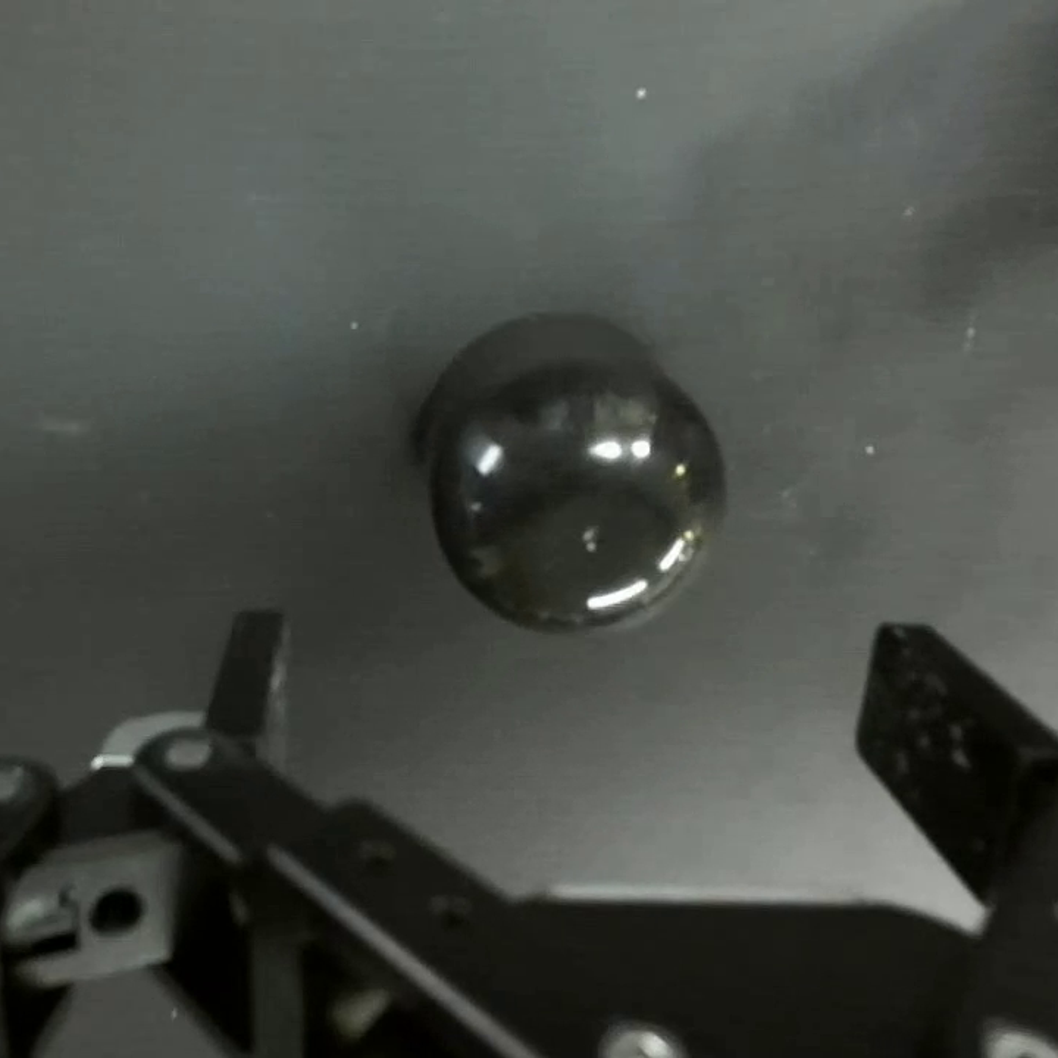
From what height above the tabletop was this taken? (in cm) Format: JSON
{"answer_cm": 21.3}
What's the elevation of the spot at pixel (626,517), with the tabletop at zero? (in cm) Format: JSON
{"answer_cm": 5.5}
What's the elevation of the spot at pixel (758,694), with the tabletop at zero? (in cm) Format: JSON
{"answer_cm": 0.0}
